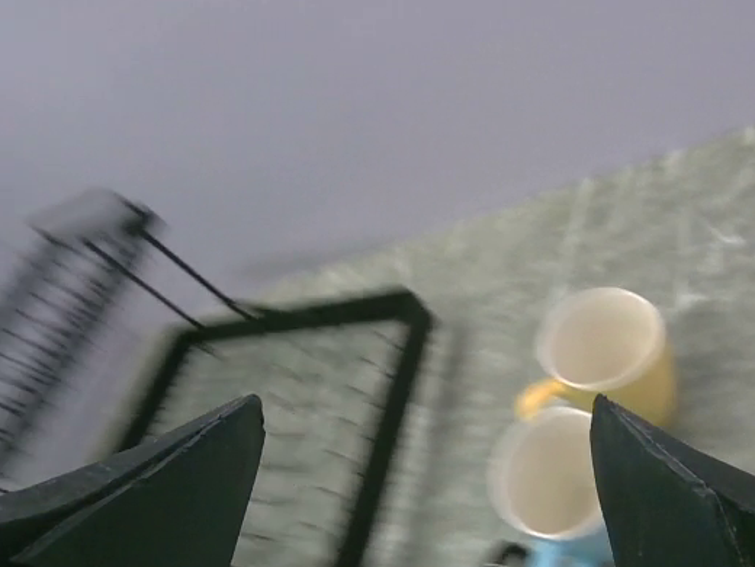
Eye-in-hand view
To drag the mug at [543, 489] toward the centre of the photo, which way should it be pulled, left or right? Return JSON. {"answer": "left"}
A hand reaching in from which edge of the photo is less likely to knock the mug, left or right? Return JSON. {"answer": "left"}
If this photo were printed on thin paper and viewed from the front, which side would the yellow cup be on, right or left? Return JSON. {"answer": "right"}
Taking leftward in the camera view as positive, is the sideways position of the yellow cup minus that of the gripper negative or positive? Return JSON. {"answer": "negative"}
